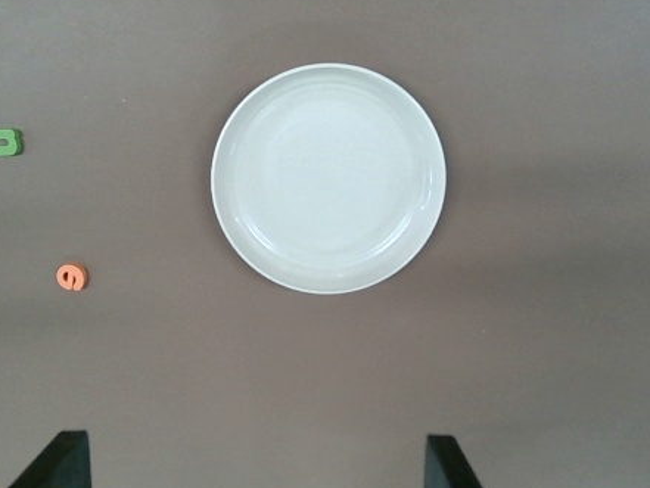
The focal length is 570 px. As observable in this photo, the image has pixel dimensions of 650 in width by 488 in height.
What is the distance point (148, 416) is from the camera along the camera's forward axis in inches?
22.64

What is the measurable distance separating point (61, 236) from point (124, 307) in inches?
3.48

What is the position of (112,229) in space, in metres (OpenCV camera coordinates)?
(-0.196, -0.014, 0.516)

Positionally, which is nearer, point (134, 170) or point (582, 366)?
point (134, 170)

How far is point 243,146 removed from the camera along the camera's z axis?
48.7 cm

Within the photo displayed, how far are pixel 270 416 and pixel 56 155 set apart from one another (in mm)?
323

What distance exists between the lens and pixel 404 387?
568mm

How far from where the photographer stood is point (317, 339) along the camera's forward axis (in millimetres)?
552

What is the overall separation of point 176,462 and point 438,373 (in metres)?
0.287

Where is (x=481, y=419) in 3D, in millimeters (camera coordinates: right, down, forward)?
(156, 176, 579)

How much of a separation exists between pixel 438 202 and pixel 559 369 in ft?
0.711

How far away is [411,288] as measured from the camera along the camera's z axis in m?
0.537

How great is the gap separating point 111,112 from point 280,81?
0.152 m

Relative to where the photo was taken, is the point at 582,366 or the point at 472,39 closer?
the point at 472,39

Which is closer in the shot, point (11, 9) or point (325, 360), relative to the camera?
point (11, 9)

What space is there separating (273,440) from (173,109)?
34.1 cm

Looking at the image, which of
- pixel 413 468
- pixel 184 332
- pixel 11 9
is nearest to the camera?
pixel 11 9

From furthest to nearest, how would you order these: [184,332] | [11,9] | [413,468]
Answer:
[413,468] > [184,332] > [11,9]

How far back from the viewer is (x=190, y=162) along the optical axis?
1.639ft

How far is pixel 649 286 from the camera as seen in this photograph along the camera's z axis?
0.540 meters

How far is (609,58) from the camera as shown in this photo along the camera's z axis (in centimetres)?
48.0

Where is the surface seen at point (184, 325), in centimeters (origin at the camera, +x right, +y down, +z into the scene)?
(-13.6, 7.8, 54.6)

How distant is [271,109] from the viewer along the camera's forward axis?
480 millimetres
